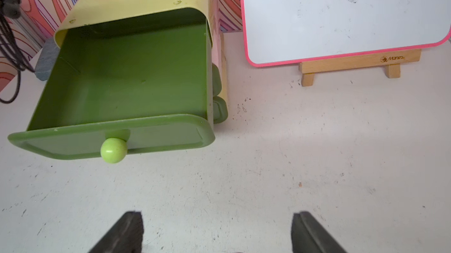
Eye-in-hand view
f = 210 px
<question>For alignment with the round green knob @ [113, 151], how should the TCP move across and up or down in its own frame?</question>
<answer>left by 10.4 cm, then down by 4.2 cm</answer>
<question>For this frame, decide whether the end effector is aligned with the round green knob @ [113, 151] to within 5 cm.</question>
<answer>no</answer>
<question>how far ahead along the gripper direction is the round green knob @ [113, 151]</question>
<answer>10.0 cm</answer>
